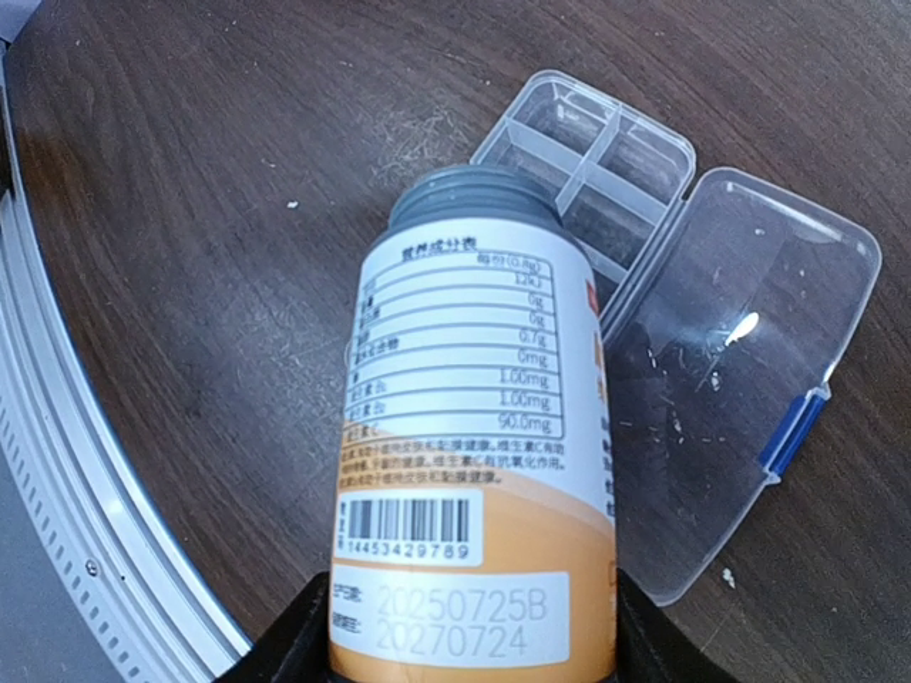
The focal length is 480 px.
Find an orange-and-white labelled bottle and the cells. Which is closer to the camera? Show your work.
Orange-and-white labelled bottle: at (477, 470), depth: about 6.6 cm
Cells: at (581, 160), depth: about 14.5 cm
Compare the depths: 6.6 < 14.5
Closer: orange-and-white labelled bottle
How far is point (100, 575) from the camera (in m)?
0.202
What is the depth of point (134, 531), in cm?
19.8
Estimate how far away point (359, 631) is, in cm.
6.2
